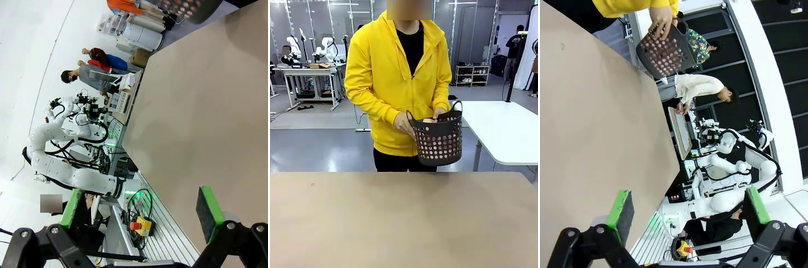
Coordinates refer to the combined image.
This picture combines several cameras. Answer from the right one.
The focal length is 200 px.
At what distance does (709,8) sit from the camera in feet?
15.010

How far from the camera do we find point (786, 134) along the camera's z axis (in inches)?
161.37

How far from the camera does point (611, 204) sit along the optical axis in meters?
0.429

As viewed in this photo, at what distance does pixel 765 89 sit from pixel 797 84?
87.6cm

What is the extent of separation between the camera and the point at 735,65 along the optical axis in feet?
14.702

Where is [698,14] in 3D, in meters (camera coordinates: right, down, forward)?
(0.579, -3.110, 4.634)

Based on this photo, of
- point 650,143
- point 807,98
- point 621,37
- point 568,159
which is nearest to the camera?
point 568,159

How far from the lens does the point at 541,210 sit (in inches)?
9.33

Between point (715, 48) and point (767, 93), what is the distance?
194.1 centimetres

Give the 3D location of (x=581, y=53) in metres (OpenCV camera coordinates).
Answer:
(-0.238, -0.204, 0.456)

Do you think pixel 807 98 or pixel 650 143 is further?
pixel 807 98

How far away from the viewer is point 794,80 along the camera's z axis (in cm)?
404.9

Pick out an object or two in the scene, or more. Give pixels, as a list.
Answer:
- basket (665, 50)

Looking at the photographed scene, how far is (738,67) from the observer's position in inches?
175.58

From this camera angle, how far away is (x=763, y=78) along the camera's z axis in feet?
13.596

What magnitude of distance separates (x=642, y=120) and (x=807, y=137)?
4.609 meters

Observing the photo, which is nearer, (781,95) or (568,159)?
(568,159)

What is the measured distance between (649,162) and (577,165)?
1.348 ft
